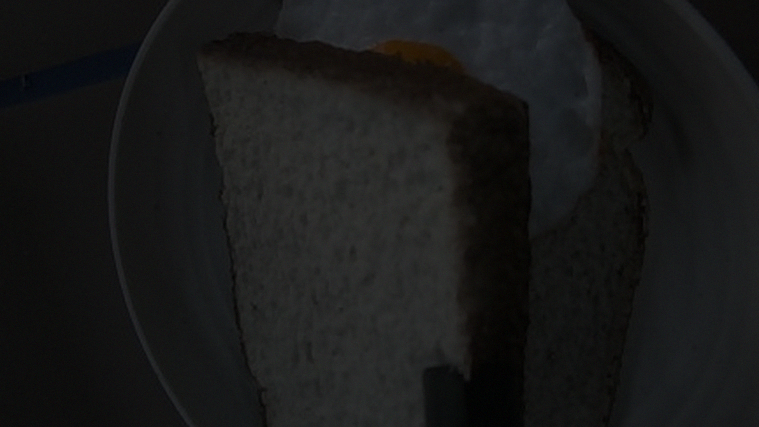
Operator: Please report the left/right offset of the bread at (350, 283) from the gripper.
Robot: left by 2.3 centimetres
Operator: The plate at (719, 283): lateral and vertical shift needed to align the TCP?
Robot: right by 6.8 centimetres, up by 1.1 centimetres
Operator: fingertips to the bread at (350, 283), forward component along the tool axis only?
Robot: 1.0 centimetres
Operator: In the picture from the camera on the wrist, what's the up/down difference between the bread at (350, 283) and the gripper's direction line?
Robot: up by 2.4 centimetres
